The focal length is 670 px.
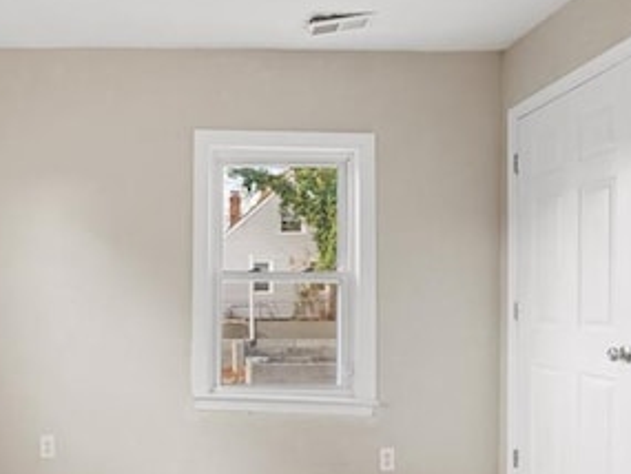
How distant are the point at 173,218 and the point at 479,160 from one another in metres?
1.69

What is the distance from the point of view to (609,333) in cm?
301

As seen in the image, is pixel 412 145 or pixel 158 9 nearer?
pixel 158 9

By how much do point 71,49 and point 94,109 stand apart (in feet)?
1.12

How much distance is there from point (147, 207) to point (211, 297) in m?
0.60

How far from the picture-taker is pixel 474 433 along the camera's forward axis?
384 cm

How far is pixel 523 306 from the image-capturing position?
3.69 meters

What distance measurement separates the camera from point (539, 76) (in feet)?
11.9

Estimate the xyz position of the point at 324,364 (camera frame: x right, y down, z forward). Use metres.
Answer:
(0.03, 0.72, 3.82)

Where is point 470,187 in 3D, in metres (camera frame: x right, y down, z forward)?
(0.80, -0.26, 3.93)

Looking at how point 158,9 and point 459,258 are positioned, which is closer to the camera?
point 158,9

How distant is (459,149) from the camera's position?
12.9 ft

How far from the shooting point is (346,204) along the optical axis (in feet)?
12.8

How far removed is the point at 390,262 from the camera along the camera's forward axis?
3.81 meters

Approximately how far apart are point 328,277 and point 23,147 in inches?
71.5

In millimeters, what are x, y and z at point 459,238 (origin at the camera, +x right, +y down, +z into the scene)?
(740, 17, 3899)

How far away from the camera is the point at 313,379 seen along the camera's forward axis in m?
3.79

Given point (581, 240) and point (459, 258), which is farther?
point (459, 258)

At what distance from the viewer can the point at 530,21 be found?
3573mm

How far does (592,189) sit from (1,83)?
2.91 m

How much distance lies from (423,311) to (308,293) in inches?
24.4
